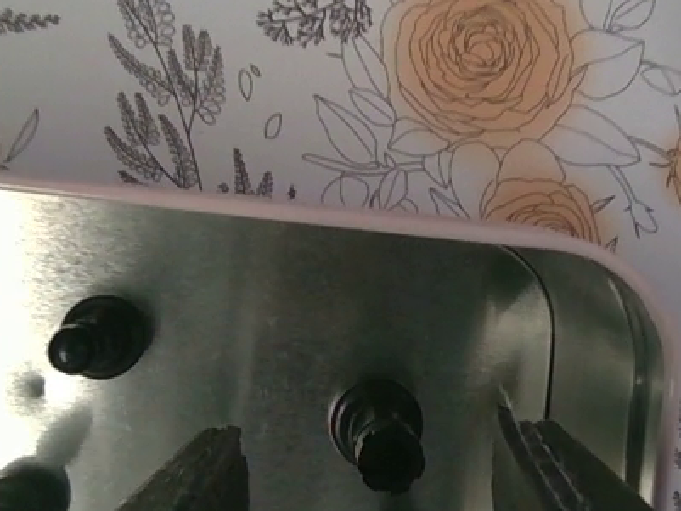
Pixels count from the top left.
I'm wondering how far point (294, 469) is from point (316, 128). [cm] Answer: My estimate is 6.8 centimetres.
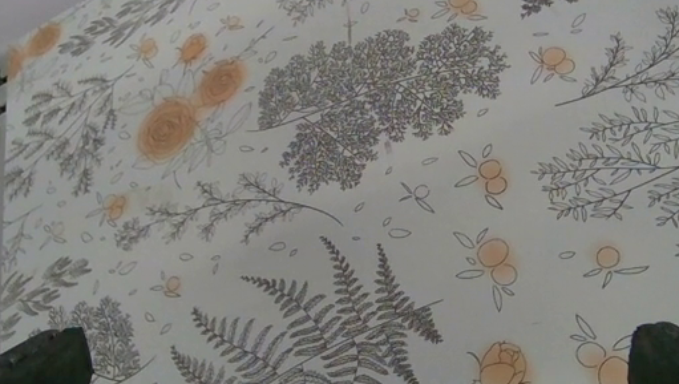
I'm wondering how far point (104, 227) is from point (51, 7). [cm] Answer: My estimate is 21.1 centimetres.
